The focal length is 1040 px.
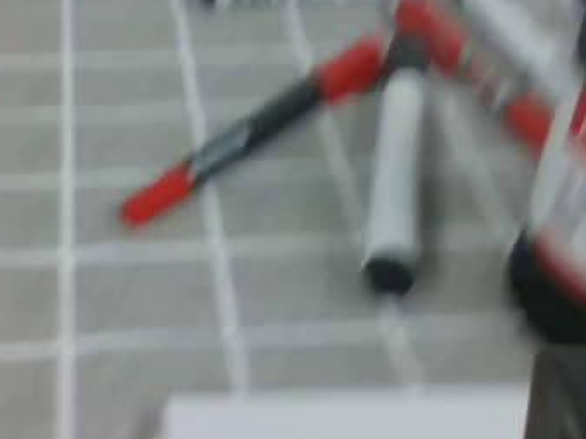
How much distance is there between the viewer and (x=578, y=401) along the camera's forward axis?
10.4 centimetres

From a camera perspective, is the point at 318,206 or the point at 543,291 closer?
the point at 543,291

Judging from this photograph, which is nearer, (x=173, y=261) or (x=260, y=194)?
(x=173, y=261)

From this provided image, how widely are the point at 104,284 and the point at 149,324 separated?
22 mm

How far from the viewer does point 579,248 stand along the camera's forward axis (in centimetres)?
29.4

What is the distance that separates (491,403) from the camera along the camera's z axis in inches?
11.55

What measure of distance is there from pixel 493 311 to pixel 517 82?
4.93 inches

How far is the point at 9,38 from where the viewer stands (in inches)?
16.72

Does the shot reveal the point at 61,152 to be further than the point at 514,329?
Yes

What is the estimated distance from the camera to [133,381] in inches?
11.50

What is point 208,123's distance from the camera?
15.33 inches

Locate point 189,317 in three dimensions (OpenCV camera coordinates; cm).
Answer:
(-3.1, 2.9, 31.3)

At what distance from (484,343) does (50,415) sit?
128 millimetres

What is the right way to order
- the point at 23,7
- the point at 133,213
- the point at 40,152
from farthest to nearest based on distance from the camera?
1. the point at 23,7
2. the point at 40,152
3. the point at 133,213

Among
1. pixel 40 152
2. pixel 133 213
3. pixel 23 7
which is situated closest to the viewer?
pixel 133 213

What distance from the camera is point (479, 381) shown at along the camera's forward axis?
0.30 m

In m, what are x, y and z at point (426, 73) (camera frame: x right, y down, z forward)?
(0.051, -0.056, 0.407)

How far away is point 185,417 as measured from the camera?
0.922 ft

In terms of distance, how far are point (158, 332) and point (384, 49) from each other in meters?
0.19

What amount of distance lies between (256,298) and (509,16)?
18.7 centimetres

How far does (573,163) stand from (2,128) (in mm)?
203

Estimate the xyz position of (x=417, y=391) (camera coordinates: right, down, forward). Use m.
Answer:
(0.035, 0.048, 0.299)

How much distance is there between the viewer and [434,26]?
444 mm
